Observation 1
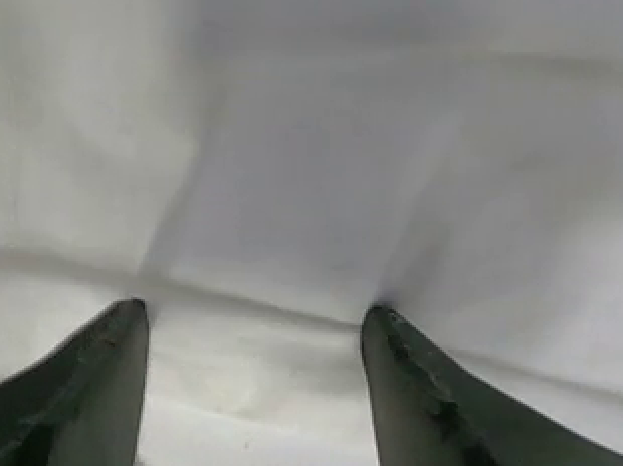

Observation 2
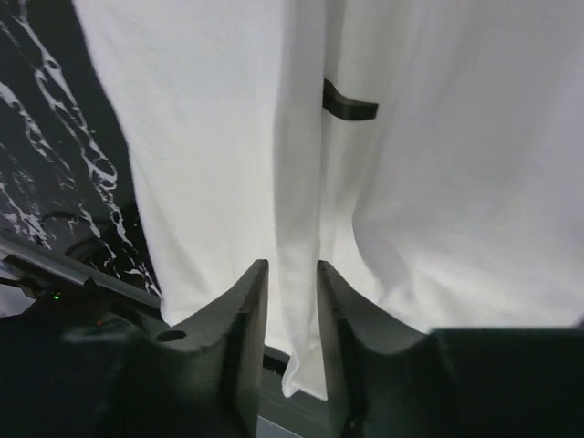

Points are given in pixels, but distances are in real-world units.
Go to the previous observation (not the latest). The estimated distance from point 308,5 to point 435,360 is 5.7 cm.
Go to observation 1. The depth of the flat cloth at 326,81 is 12.8 cm.
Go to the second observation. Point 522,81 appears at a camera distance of 10.3 cm.
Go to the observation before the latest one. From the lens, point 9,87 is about 13.6 cm away.
